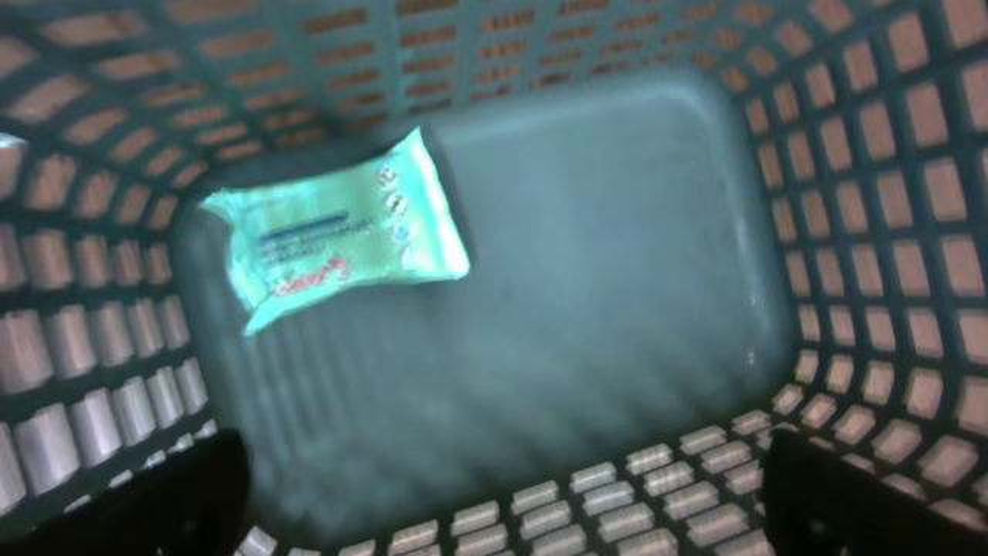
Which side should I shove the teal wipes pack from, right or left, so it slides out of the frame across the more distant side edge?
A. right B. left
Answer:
B.
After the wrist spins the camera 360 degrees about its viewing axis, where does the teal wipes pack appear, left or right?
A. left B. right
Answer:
A.
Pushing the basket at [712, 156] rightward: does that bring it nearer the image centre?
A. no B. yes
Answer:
A.
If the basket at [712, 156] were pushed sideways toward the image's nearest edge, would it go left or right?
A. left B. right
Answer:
B.
